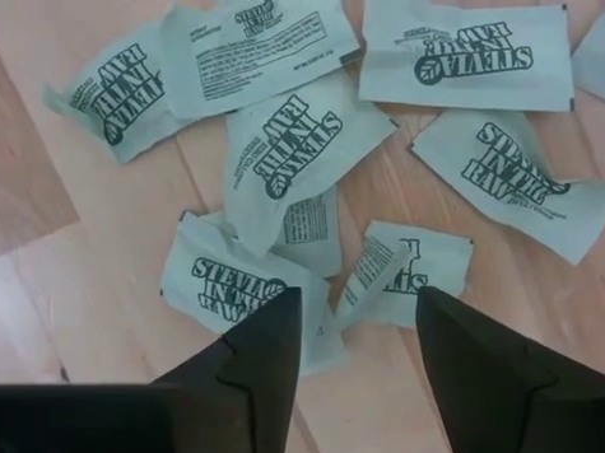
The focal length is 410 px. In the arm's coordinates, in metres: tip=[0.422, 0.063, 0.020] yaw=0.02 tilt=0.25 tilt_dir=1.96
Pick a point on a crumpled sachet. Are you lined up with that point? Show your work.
Crumpled sachet: pixel (408, 270)
Where the gripper would land: (361, 276)
Gap right in the picture ≈ 0.015 m
Gap up in the picture ≈ 0.002 m
Picture right, in the arm's axes = (cos(yaw), sin(yaw)) = (cos(0.02), sin(0.02)) = (1.000, 0.020)
Picture up, in the arm's axes = (-sin(yaw), cos(yaw)) = (-0.020, 1.000)
Move = gap right × picture right + gap up × picture up = 0.015 × (1.000, 0.020) + 0.002 × (-0.020, 1.000) = (0.015, 0.002) m
New position = tip + move = (0.422, 0.063) + (0.015, 0.002) = (0.437, 0.065) m
Distance to move = √(0.015² + 0.002²) = 0.015 m
Lined up (within 0.02 m)? 0.015 < 0.02, so yes
